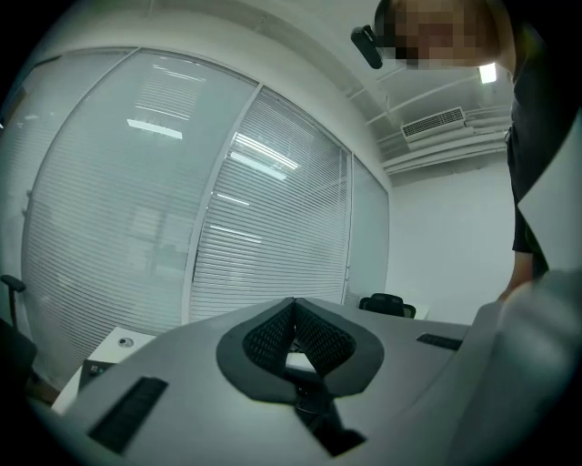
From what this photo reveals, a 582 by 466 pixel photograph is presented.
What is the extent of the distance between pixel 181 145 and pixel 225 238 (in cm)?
47.9

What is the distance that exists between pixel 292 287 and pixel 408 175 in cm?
234.3

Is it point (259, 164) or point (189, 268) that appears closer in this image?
point (189, 268)

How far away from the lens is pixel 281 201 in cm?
74.3

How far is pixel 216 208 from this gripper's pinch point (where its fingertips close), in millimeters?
579

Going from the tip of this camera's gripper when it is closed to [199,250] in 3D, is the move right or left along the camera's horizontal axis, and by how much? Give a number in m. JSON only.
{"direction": "left", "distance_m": 0.392}

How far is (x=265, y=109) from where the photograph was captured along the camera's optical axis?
2.314ft

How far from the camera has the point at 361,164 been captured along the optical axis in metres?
1.304

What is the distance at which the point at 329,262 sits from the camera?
93.0 cm

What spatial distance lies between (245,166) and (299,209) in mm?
384

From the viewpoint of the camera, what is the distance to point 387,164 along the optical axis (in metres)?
1.624

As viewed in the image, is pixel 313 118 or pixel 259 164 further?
pixel 313 118

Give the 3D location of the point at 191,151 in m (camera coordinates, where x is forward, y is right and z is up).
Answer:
(0.485, -0.452, 0.366)

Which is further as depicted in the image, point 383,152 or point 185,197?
point 383,152

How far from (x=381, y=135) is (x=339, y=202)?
183.4 cm

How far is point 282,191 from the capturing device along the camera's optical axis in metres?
0.748

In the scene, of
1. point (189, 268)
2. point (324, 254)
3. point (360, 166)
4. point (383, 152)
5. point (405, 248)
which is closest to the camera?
point (189, 268)

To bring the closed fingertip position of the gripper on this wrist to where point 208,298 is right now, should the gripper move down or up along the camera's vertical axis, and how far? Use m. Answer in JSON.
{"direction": "down", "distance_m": 0.236}

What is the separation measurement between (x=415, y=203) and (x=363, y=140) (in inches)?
43.97

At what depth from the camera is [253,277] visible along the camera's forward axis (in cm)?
63.1

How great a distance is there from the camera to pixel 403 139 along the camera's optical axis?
1.482 meters

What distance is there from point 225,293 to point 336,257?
75.7 centimetres

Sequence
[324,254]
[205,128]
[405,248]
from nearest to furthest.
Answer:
[205,128] → [324,254] → [405,248]

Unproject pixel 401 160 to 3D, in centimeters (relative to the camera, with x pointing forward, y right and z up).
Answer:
(147.4, 152.3, 99.9)

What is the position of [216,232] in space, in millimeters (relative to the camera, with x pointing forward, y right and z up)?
(551, -324, 0)

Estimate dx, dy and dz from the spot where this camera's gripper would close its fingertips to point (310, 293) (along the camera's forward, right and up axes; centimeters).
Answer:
(71.3, 11.2, -33.4)

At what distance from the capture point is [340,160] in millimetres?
1093
